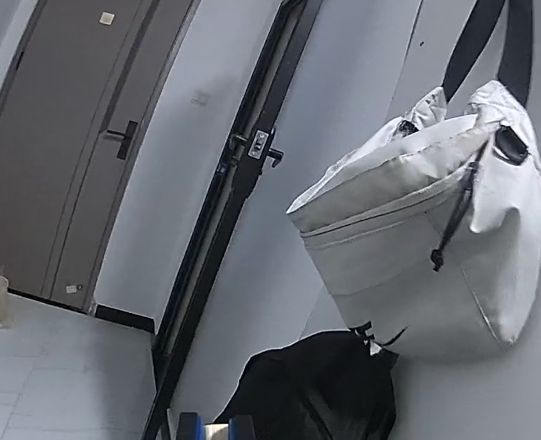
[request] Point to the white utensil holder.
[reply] I'd need a view that shows the white utensil holder, and this one doesn't.
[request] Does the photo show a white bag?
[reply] Yes
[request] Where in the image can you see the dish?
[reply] I don't see any dish in this image.
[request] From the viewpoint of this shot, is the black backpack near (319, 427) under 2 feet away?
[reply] Yes
